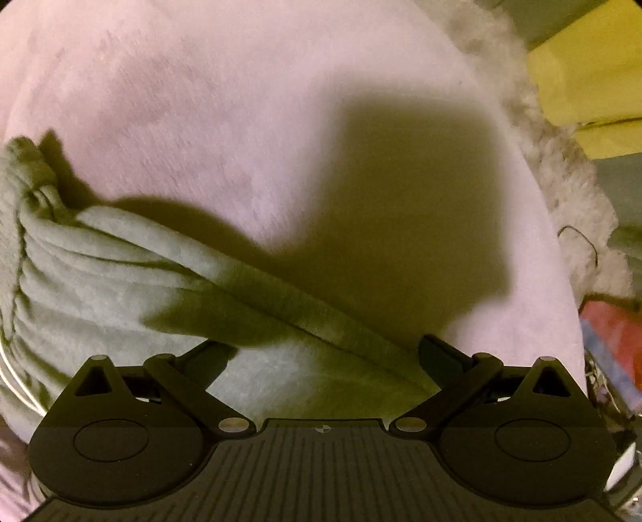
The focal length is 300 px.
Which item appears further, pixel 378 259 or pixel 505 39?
pixel 505 39

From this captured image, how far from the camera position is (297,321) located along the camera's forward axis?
0.427ft

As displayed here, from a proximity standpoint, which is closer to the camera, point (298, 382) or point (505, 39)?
point (298, 382)

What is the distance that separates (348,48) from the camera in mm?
109

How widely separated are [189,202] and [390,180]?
0.09 m

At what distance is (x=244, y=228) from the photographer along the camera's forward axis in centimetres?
12.8

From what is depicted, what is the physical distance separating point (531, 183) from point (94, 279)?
9.52 inches

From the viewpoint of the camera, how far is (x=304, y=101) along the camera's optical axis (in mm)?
114

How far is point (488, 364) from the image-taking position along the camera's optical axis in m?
0.09

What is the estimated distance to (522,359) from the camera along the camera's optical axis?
14.8cm

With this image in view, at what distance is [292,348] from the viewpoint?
13.2 cm

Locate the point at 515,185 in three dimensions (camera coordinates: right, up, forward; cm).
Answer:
(10.2, 4.2, 13.1)

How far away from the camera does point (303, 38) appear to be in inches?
4.18

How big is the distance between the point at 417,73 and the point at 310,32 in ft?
0.17

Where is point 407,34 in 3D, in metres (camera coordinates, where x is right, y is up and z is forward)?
(0.042, 0.114, 0.112)

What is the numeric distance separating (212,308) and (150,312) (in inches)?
1.34

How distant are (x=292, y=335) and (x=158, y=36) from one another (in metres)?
0.16

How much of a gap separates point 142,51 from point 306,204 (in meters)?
0.12

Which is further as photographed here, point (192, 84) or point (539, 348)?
point (539, 348)

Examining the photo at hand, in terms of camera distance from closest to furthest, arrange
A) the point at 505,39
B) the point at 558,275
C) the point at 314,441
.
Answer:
the point at 314,441
the point at 558,275
the point at 505,39

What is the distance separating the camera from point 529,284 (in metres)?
0.14

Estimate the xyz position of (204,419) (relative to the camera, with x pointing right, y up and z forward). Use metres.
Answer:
(-0.028, -0.037, 0.062)

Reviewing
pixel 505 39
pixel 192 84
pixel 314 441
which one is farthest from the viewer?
pixel 505 39
